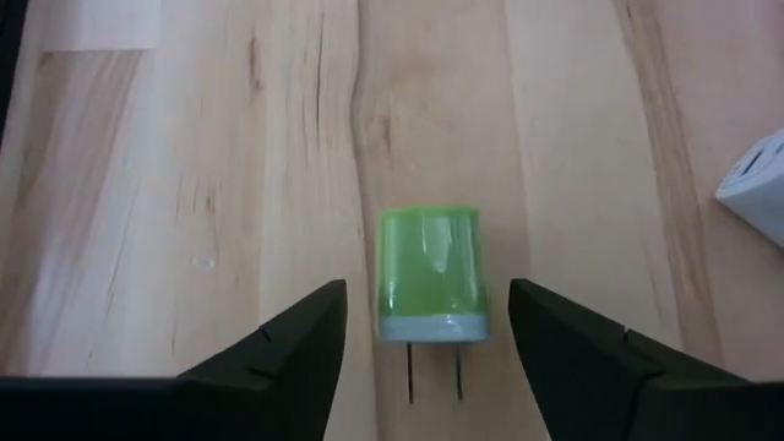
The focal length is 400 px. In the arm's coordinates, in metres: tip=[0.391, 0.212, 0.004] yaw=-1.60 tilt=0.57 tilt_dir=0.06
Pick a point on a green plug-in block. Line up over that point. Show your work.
Green plug-in block: at (426, 276)
Spot straight below the gripper: (432, 293)
Gap right in the picture ~ -0.001 m
Gap up in the picture ~ 0.003 m
Picture right, in the arm's axes = (cos(yaw), sin(yaw)) = (cos(-1.60), sin(-1.60)) = (-0.029, -1.000)
Picture up, in the arm's axes = (-sin(yaw), cos(yaw)) = (1.000, -0.029)
Move = gap right * picture right + gap up * picture up = -0.001 * (-0.029, -1.000) + 0.003 * (1.000, -0.029) = (0.003, 0.001) m
Goal = tip + move = (0.391, 0.212) + (0.003, 0.001) = (0.394, 0.213) m
Length of the move = sqrt(0.003**2 + 0.001**2) = 0.003 m
Already lined up (within 0.02 m)? 0.003 < 0.02, so yes
